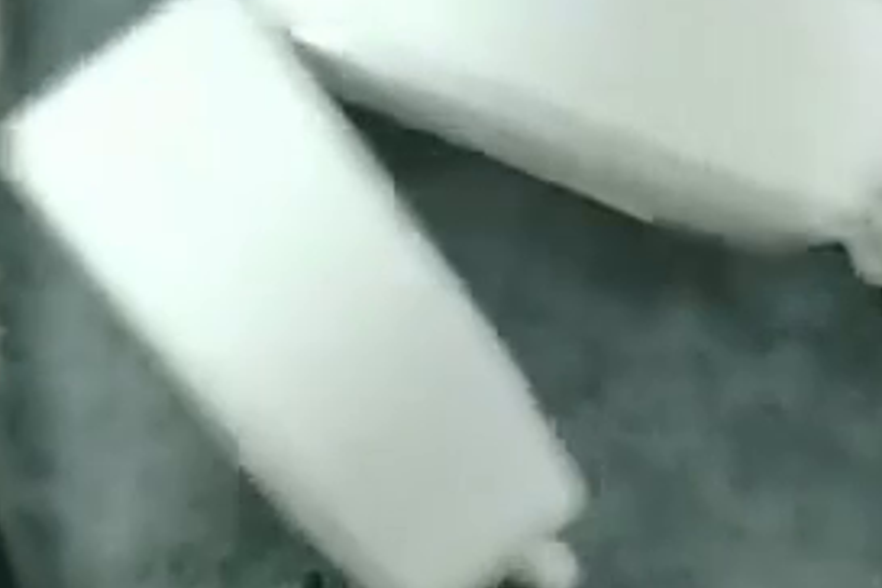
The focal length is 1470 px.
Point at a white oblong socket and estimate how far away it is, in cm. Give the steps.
Position in the image: (289, 308)
Endpoints: (99, 52), (518, 577)
Apparent size = √((518 − 99)² + (577 − 52)²) = 672 px
Physical size ≈ 4.7 cm
Depth = focal length × physical size / apparent size = 1470 × 4.7 / 672 = 10.3 cm
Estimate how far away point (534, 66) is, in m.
0.097
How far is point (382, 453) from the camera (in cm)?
10.3
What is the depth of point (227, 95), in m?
0.095
